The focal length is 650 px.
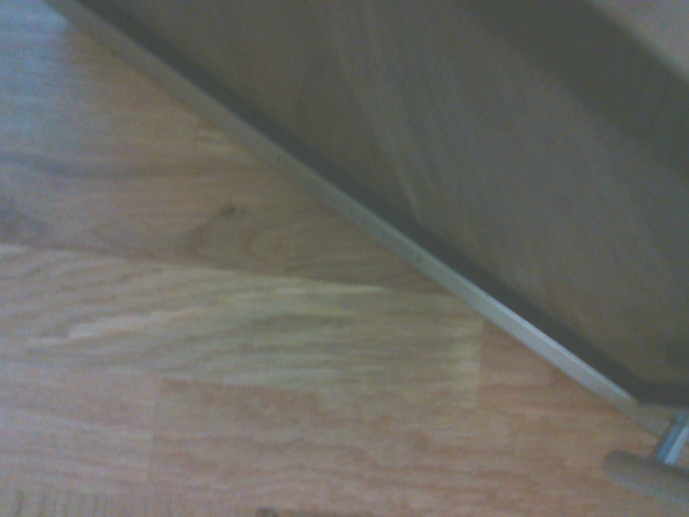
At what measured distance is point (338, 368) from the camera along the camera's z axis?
0.299 m

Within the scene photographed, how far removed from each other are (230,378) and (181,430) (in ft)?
0.099

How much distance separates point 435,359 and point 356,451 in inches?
2.17

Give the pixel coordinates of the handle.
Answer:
(657, 467)

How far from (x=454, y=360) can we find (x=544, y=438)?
54 millimetres

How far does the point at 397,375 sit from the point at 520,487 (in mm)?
75

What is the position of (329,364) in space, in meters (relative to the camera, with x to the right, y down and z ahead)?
(-0.007, 0.051, 0.299)

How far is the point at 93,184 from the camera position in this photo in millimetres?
298

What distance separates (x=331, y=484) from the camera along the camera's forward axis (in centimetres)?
29.2

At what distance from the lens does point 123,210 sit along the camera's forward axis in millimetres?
298

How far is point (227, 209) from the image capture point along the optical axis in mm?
303

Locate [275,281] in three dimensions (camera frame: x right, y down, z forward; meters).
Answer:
(-0.033, 0.014, 0.301)

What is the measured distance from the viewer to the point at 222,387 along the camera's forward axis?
0.961ft

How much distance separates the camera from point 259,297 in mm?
299

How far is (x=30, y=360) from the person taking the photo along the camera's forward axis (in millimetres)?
286
